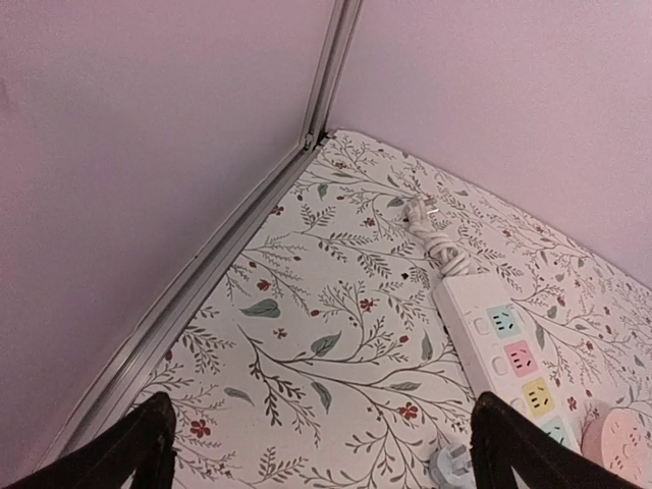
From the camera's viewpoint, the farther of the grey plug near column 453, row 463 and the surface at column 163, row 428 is the grey plug near column 453, row 463.
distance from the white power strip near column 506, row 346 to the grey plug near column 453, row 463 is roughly 5 inches
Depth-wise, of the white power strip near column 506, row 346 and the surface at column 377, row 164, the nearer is the white power strip near column 506, row 346.
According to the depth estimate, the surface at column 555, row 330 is 14 inches from the camera.
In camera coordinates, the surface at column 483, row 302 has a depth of 12 inches.
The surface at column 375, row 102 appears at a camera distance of 20 inches.
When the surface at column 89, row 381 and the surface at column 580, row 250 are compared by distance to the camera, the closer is the surface at column 89, row 381.
